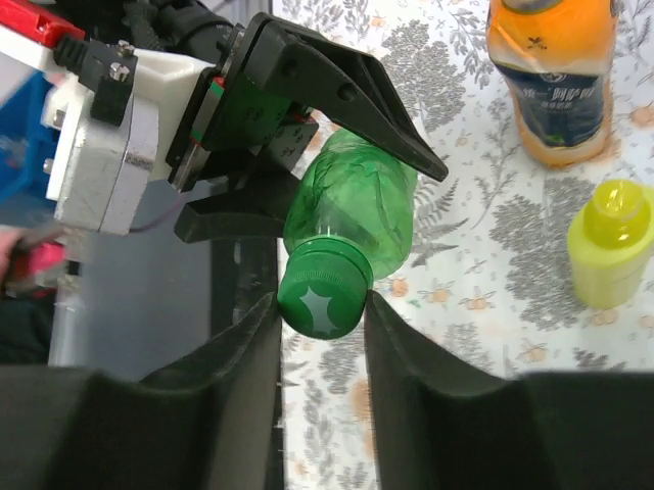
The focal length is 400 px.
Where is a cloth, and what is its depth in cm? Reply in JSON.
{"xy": [486, 291], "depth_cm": 36.0}
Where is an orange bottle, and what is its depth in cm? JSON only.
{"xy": [550, 46], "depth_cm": 20.3}
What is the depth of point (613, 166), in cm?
32.5
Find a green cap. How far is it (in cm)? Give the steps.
Pixel: (328, 278)
Edges: (308, 336), (340, 241)
Apparent size = sqrt((340 - 308)^2 + (336 - 241)^2) = 100 px
Physical size: about 3.6 cm
Distance = focal length * physical size / apparent size = 400 * 3.6 / 100 = 14.4 cm
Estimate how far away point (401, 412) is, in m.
0.077
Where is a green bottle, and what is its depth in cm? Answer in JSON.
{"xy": [348, 232], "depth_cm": 16.4}
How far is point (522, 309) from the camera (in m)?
0.341
